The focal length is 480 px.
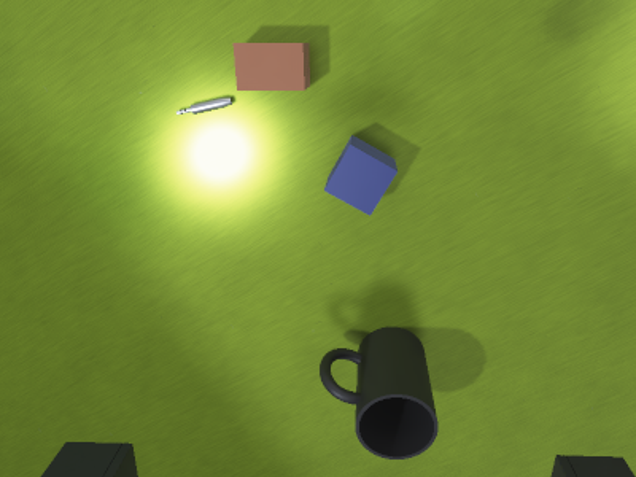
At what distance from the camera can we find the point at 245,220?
0.433m

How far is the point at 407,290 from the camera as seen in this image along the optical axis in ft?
1.456

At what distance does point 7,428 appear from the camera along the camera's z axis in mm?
553

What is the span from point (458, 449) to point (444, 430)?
0.099 feet

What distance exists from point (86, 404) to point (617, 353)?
0.541 metres

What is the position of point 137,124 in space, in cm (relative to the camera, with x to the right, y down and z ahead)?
(-15.0, -9.6, 41.0)

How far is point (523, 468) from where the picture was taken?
1.675 ft

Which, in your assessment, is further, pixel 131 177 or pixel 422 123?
pixel 131 177

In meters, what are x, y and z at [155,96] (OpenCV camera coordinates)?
(-0.133, -0.117, 0.399)

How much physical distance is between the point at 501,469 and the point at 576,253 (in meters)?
0.257

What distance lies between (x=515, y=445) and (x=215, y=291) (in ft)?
1.146

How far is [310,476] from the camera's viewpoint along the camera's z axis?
54.1cm

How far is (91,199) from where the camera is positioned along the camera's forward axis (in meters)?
0.440

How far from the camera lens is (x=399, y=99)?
1.247 ft

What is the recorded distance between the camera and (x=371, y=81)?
1.238ft
